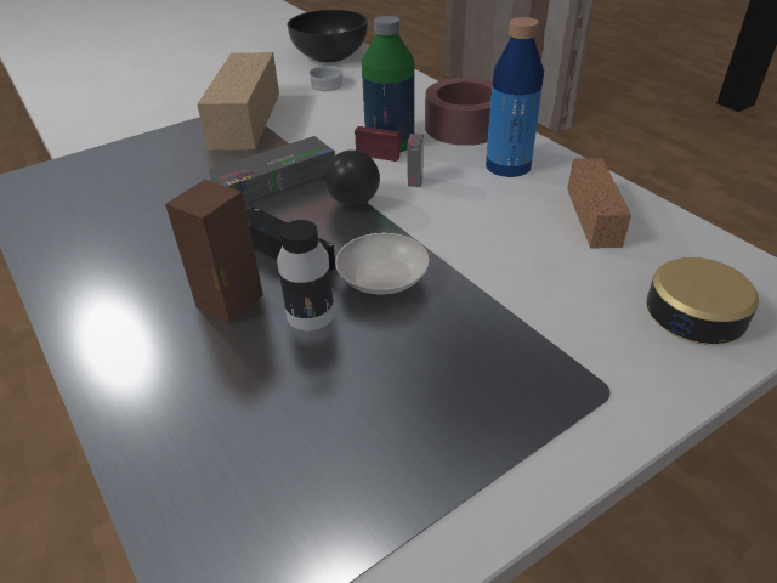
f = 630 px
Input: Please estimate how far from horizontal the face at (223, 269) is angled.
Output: 90°.
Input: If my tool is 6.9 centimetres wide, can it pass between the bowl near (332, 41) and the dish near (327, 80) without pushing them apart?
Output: No.
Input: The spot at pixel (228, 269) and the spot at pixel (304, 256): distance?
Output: 7.4 centimetres.
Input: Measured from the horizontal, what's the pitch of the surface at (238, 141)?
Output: 90°.
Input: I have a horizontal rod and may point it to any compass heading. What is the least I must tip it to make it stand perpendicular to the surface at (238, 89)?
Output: 90°.
